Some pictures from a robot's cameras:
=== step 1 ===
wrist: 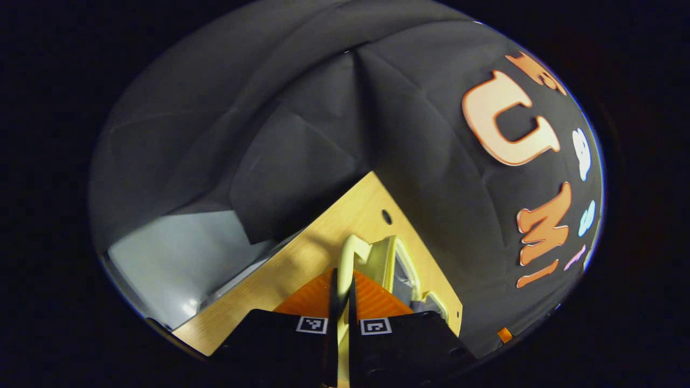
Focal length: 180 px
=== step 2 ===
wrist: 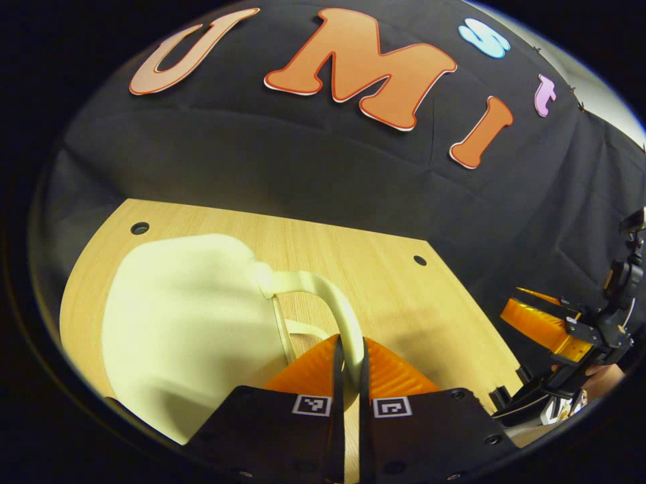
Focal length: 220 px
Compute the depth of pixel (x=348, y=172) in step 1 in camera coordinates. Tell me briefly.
70.8 centimetres, roughly.
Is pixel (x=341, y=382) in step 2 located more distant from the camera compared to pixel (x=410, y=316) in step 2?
no
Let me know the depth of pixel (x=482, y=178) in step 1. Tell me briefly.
Depth: 44.8 centimetres.
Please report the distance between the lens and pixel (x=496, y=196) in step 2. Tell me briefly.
Pixel (x=496, y=196) in step 2 sits about 58.0 centimetres away.
